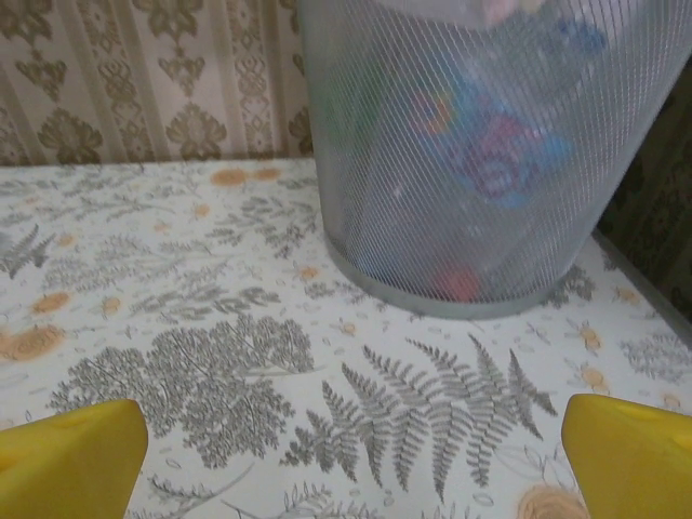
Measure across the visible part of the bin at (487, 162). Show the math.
True span: about 19.6 cm
Opposite edges: (316, 159), (631, 159)
Apparent span = 631 - 316 = 315 px
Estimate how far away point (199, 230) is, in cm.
38.0
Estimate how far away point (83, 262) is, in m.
0.34
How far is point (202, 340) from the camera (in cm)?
28.2
